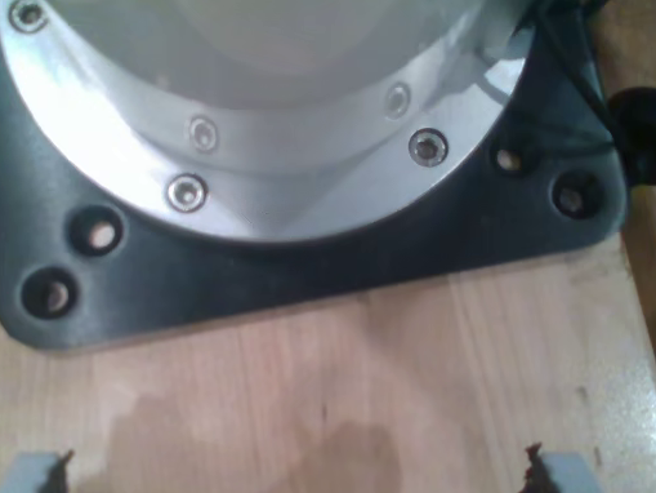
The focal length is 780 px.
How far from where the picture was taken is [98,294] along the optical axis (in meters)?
0.177

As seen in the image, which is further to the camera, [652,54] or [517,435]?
[652,54]

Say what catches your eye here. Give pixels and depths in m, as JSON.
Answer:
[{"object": "wooden table", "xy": [329, 383], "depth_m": 0.181}, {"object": "black base plate", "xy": [291, 267], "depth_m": 0.180}]

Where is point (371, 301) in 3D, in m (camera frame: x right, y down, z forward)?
(0.010, 0.013, 0.184)

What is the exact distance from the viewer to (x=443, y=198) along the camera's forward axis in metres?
0.184

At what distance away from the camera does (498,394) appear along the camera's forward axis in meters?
0.182

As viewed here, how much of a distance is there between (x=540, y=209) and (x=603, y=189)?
0.016 m

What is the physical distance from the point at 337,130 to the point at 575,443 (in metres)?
0.090

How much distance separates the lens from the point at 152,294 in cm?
17.8

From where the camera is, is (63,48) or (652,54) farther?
(652,54)

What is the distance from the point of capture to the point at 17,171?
180mm

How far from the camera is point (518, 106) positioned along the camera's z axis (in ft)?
0.618

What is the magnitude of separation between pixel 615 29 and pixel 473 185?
93.1cm

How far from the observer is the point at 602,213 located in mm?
185

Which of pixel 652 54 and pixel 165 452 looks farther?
pixel 652 54

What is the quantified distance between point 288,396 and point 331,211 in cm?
4.4

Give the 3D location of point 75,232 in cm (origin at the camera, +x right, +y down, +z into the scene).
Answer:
(-5.8, -0.3, 18.0)

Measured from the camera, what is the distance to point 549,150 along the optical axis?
187 mm
